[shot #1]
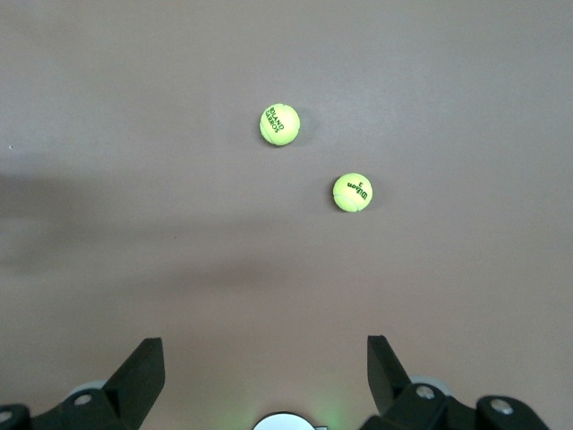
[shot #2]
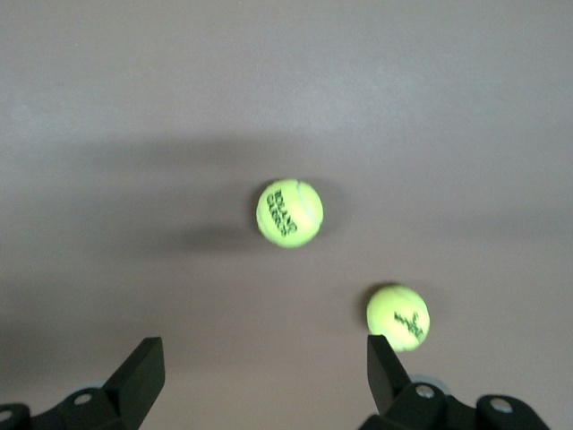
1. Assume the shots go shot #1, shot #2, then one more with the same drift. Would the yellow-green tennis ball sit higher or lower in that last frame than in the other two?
Lower.
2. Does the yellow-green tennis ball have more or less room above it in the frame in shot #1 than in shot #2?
Less.
